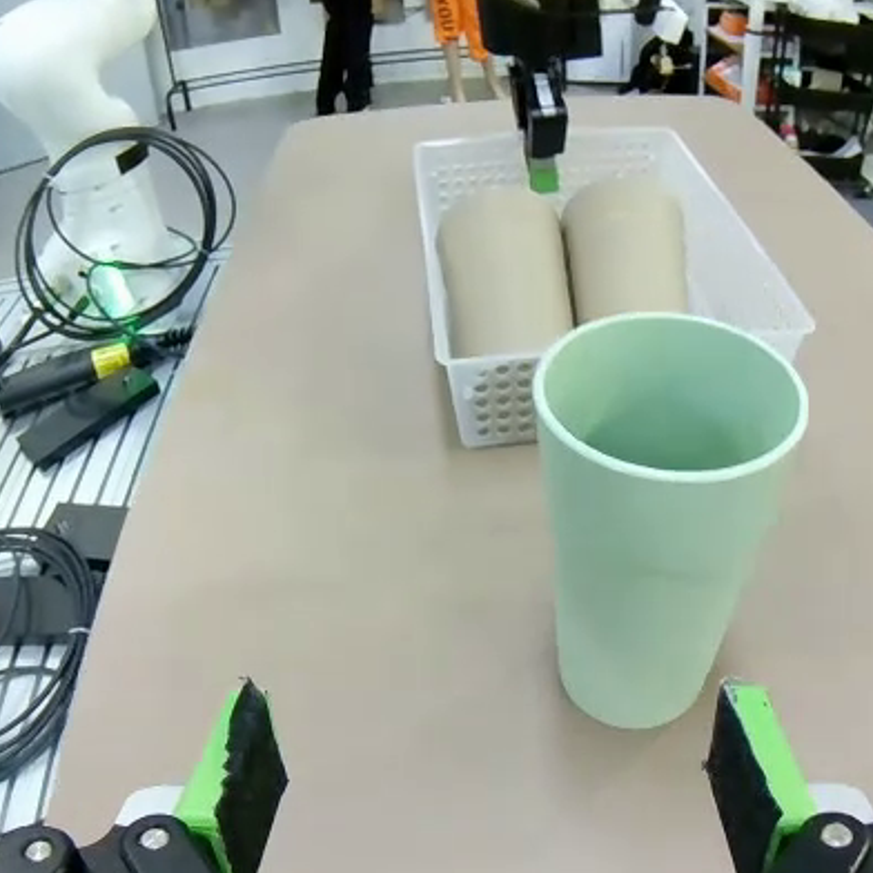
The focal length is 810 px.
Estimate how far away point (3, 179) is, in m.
3.48
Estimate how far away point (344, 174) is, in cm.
80.0
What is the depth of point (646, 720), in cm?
32.6
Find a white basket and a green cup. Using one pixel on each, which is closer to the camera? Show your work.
White basket: at (742, 290), depth ≈ 51.0 cm
Green cup: at (673, 417), depth ≈ 29.3 cm
Comparison: 29.3 < 51.0
Closer to the camera: green cup
